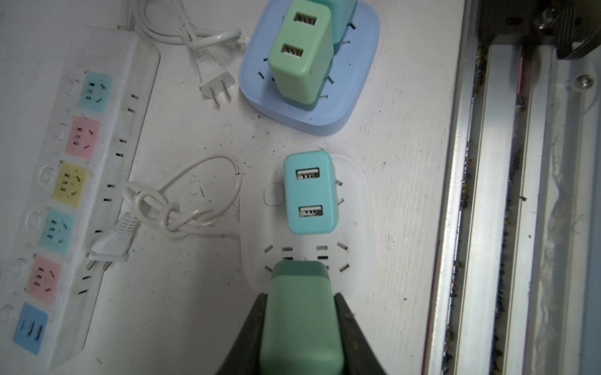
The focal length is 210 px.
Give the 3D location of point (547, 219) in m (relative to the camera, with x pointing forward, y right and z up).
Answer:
(0.148, 0.174, -0.024)

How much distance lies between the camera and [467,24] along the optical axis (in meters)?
0.170

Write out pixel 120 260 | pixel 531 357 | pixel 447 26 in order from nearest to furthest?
pixel 531 357, pixel 447 26, pixel 120 260

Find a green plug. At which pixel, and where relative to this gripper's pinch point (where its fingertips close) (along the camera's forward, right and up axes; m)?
(300, 324), offset (-0.024, 0.001, 0.007)

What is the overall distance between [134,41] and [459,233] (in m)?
0.320

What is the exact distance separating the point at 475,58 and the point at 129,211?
339 mm

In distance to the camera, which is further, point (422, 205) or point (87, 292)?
point (87, 292)

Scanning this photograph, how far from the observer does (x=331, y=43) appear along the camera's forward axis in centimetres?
12.8

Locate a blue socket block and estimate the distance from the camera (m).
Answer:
(358, 65), 0.154 m

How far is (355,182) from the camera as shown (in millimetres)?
152

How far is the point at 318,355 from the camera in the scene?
0.206ft

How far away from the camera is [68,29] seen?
0.835 feet

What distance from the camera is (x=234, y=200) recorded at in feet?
0.641

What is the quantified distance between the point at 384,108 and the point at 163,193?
0.219 m

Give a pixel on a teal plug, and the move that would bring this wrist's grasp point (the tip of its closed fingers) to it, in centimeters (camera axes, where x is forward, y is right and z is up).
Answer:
[309,195], offset (1.5, 0.6, 4.5)

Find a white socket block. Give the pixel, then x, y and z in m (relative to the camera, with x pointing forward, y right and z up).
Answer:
(354, 227), at (0.145, 0.038, -0.028)

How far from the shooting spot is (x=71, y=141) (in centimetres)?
19.9

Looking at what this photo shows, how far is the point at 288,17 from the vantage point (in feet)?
0.383

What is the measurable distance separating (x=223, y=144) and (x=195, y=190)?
0.163 feet

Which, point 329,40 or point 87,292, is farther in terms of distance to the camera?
point 87,292

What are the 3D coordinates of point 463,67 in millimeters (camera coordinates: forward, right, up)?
(169, 132, 87)
